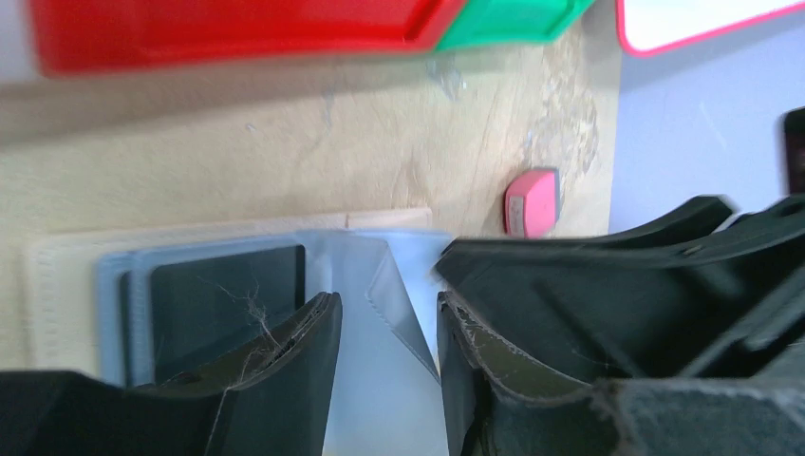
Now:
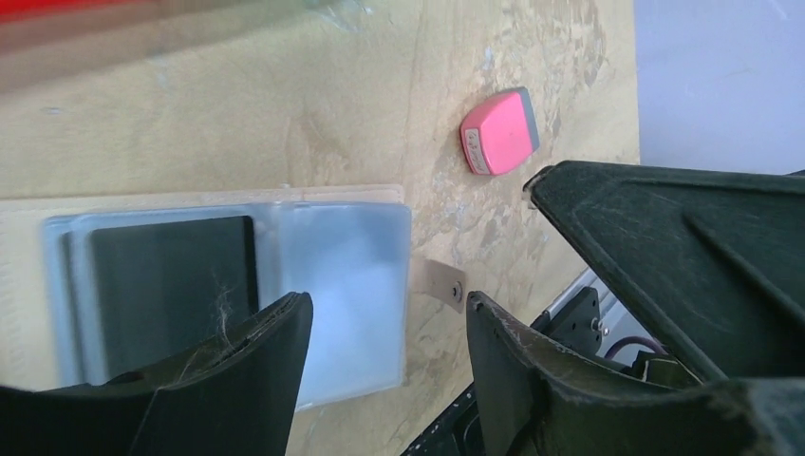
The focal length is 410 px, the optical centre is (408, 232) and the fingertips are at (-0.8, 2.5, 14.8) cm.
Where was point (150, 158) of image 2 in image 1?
[304, 180]
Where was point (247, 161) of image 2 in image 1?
[366, 196]
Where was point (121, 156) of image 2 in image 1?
[285, 175]
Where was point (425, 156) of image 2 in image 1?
[479, 214]
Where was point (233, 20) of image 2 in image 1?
[381, 75]
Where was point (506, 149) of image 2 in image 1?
[539, 218]
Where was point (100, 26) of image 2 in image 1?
[298, 61]
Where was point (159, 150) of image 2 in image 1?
[311, 175]
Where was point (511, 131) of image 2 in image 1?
[545, 203]
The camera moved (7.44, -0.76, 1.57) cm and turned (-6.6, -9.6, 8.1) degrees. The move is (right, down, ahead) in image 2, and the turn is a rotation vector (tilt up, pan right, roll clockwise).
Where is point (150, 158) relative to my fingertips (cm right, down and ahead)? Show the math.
Match in image 1: (304, 180)
Lens distortion: small
Corrected for the turn = (304, 180) rotated by (6.6, 9.6, -8.1) degrees = (364, 144)
Shift in x = 364 - 150 = 214 px
Pixels from centre = 364 - 408 = -44 px
Depth = (focal length * move right - pixels from centre * move ahead) / shift = (410 * 7.44 - (-44) * 1.57) / 214 = (3050.4 - (-69.08)) / 214 = 3119.48 / 214 = 14.6 cm
Right of the camera = (x - centre x) * depth / focal length = (150 - 408) * 14.6 / 410 = -9.2 cm
Down from the camera = (y - centre y) * depth / focal length = (158 - 232) * 14.6 / 410 = -2.6 cm
From the fingertips = (right, down, depth) - fingertips = (-9.2, -2.6, 14.6) - (-0.8, 2.5, 14.8) = (-8.4, -5.1, -0.2) cm
Between the fingers? no
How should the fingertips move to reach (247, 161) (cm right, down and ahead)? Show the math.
Match in image 1: (366, 196)
Lens distortion: small
Corrected for the turn = (366, 196) rotated by (6.6, 9.6, -8.1) degrees = (427, 150)
Shift in x = 427 - 247 = 180 px
Pixels from centre = 427 - 408 = 19 px
Depth = (focal length * move right - pixels from centre * move ahead) / shift = (410 * 7.44 - 19 * 1.57) / 180 = (3050.4 - 29.83) / 180 = 3020.57 / 180 = 16.8 cm
Right of the camera = (x - centre x) * depth / focal length = (247 - 408) * 16.8 / 410 = -6.6 cm
Down from the camera = (y - centre y) * depth / focal length = (161 - 232) * 16.8 / 410 = -2.9 cm
From the fingertips = (right, down, depth) - fingertips = (-6.6, -2.9, 16.8) - (-0.8, 2.5, 14.8) = (-5.8, -5.4, 2.0) cm
Between the fingers? no
